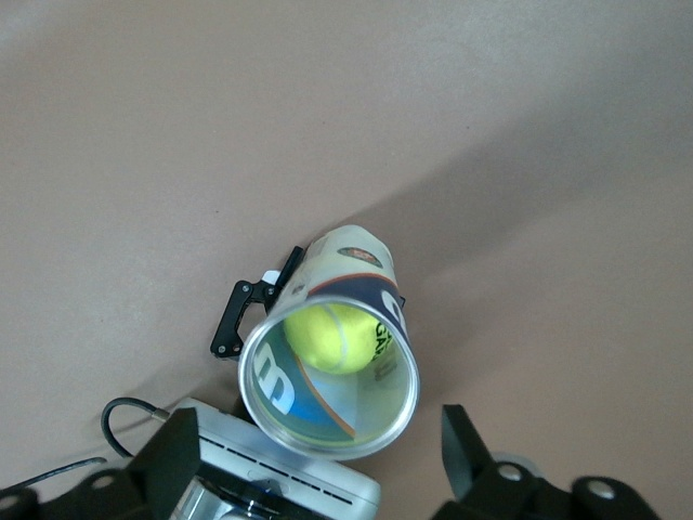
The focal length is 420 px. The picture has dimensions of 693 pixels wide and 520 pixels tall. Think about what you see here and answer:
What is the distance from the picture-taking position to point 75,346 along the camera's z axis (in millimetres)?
403

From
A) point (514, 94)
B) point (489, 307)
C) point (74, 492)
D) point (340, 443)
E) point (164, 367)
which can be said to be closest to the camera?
point (74, 492)

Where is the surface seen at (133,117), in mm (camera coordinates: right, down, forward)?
(-182, -122, 351)

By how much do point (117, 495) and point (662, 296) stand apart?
429mm

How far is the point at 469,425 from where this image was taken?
13.3 centimetres

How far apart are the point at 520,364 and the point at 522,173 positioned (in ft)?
0.574

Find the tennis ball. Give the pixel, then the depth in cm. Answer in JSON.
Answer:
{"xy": [334, 336], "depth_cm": 24.2}

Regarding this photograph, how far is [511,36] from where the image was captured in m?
0.326

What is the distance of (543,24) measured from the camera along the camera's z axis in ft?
1.059

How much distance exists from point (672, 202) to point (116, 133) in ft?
1.559

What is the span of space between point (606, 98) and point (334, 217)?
0.241 metres

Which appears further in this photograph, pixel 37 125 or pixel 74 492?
pixel 37 125

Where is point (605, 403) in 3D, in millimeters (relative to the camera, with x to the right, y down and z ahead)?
(245, 135, 395)

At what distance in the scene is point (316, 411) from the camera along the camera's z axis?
0.776 ft

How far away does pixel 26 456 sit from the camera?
43.4 cm

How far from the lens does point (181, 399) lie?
1.351 feet

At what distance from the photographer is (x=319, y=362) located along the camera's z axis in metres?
0.250

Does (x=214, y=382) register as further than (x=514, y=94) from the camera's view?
Yes
